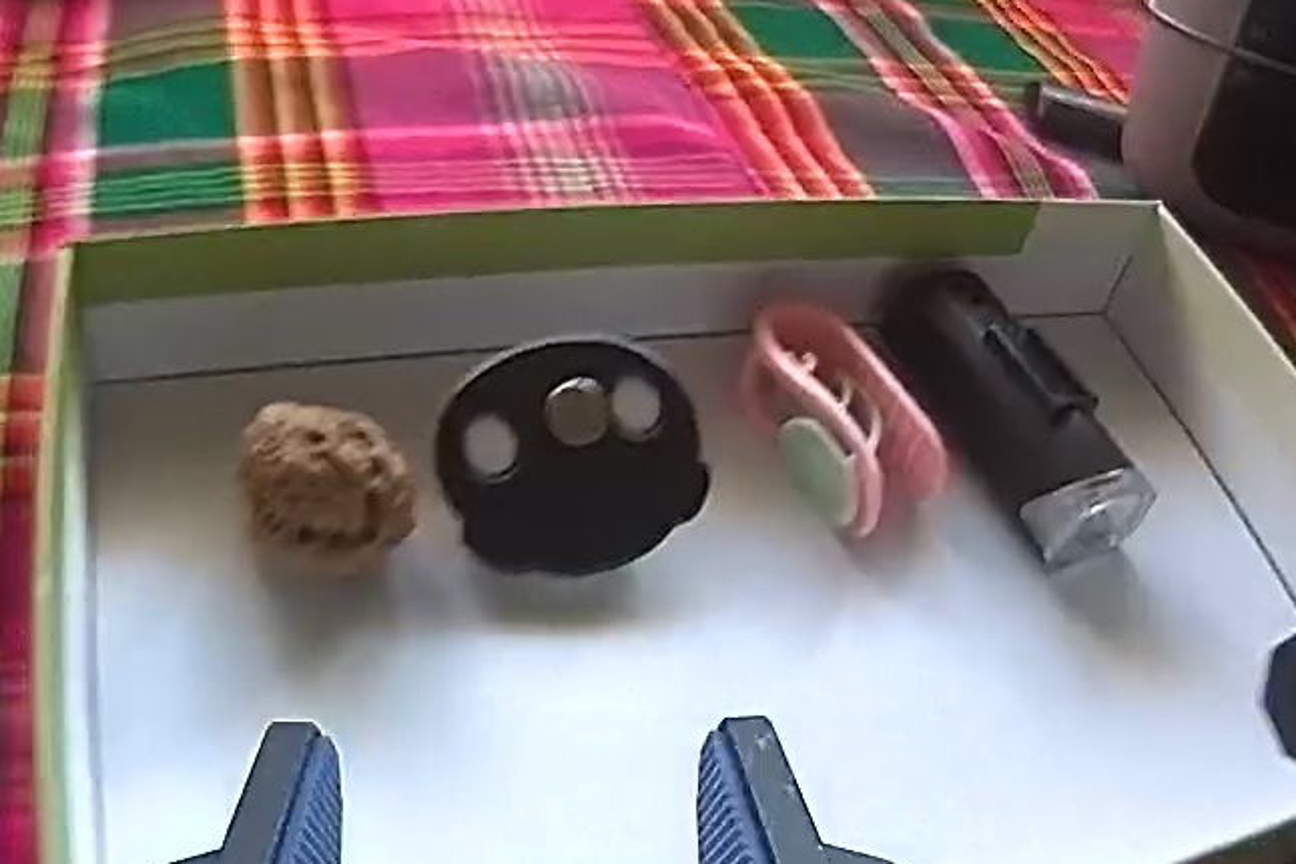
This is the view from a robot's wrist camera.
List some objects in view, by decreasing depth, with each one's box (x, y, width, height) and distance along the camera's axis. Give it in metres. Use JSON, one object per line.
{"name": "pink plastic clip", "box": [740, 301, 209, 238], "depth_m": 0.235}
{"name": "black flashlight", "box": [877, 267, 279, 302], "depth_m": 0.229}

